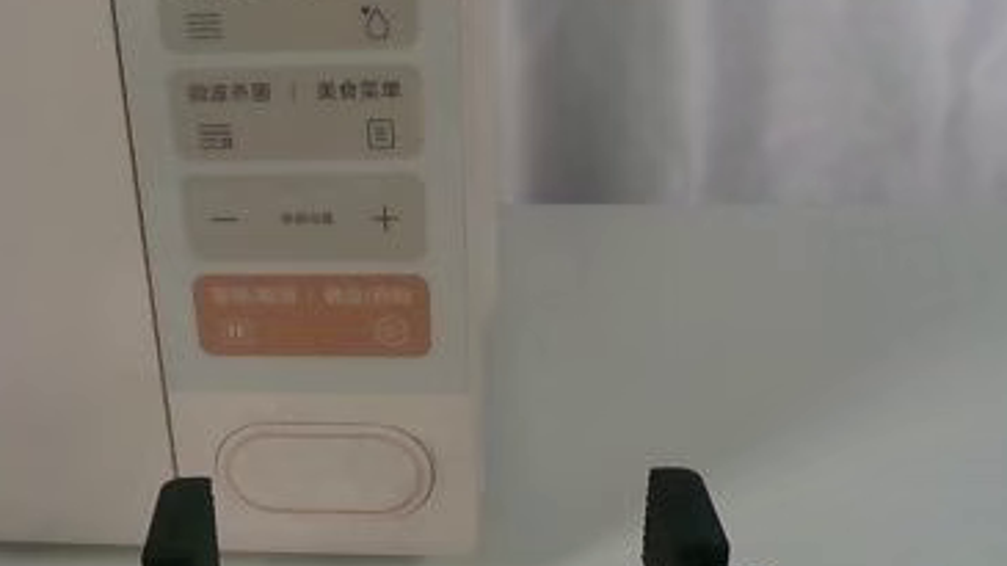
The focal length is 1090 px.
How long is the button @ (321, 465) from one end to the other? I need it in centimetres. 5.7
